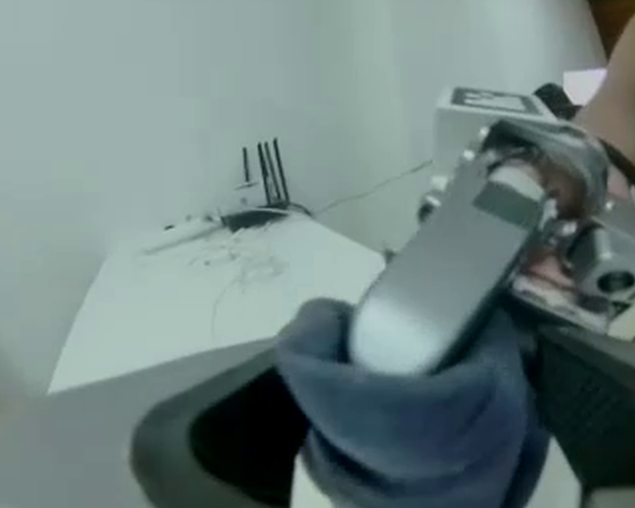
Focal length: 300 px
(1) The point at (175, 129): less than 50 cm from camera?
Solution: no
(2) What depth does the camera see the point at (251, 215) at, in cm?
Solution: 84.8 cm
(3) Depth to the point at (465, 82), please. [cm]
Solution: 110.3 cm
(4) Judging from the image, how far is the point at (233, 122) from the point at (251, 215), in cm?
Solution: 37.5 cm
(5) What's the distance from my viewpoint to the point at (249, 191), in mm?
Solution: 856 mm
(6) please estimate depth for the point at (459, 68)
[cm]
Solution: 106.6 cm
